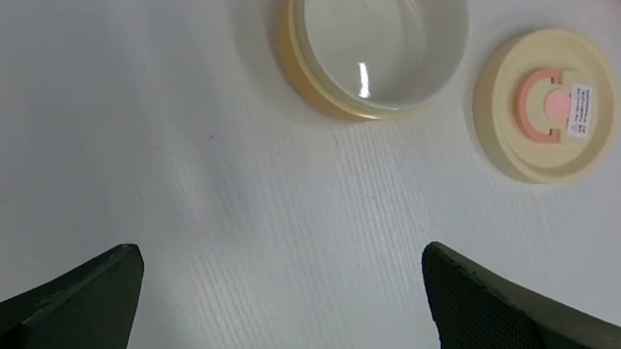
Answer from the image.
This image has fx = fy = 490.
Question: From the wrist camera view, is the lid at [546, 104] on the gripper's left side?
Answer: No.

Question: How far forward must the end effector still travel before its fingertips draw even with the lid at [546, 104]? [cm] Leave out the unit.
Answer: 20.0

